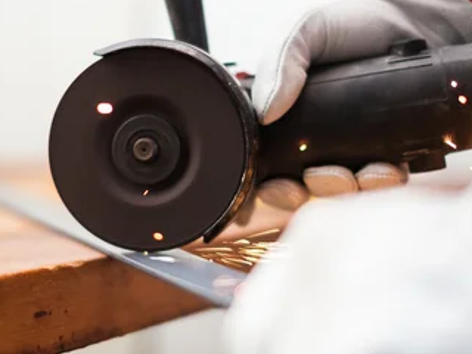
Of the spot at pixel (353, 28) and the black cutting disc at (152, 145), nearest the camera position is the black cutting disc at (152, 145).
The distance from the camera to the angle grinder at (213, 140) comes out to 54 cm.
The distance of the grinder handle at (416, 108) from the black cutting disc at (152, 145) is about 16 cm.
A string stretched from the white work glove at (368, 36) to the metal sheet at (146, 263) would measure 23 cm.
The white work glove at (368, 36) is at a depth of 65 cm.
The camera is separated from the metal sheet at (146, 263) by 54 cm.
The scene depth at the grinder handle at (416, 108) is 57 cm.
